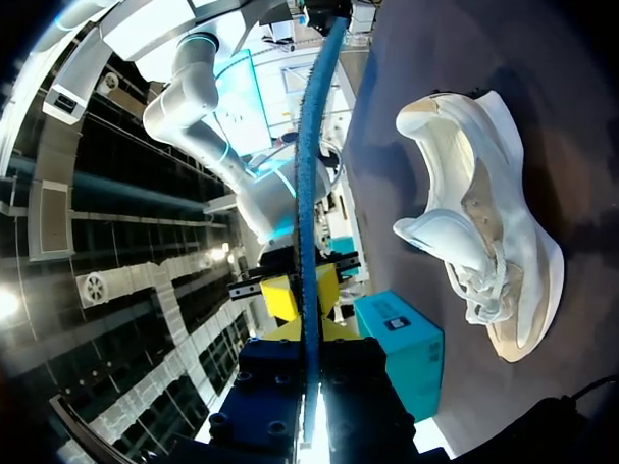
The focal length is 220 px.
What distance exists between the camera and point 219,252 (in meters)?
6.87

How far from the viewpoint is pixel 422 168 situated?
1.126ft

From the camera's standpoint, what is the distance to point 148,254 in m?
3.92

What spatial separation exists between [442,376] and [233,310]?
7310 mm

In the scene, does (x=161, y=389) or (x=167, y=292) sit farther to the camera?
(x=167, y=292)

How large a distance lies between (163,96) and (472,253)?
0.58m

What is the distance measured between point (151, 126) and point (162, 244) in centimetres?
527.6

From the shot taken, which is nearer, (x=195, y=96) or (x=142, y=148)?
(x=195, y=96)

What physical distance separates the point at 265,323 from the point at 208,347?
246.6 cm

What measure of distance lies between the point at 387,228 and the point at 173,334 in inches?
214.90

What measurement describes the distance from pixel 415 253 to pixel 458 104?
383mm

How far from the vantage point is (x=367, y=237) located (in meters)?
0.90

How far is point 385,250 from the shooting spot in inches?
26.64

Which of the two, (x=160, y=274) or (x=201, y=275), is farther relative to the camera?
(x=201, y=275)

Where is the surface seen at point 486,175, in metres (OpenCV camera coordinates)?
(0.128, -0.041, 0.113)

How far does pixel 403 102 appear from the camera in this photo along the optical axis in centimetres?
33.0

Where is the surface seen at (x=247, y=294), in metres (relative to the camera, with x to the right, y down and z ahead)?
(-0.061, 0.061, 0.199)

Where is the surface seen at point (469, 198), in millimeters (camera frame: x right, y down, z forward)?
(108, -23, 115)

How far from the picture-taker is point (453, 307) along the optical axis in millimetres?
312

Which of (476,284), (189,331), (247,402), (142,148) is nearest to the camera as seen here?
(247,402)

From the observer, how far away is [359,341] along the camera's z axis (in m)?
0.08

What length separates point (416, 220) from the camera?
13.2cm

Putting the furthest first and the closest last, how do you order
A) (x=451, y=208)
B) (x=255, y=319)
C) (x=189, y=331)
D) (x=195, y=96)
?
(x=255, y=319) > (x=189, y=331) > (x=195, y=96) > (x=451, y=208)
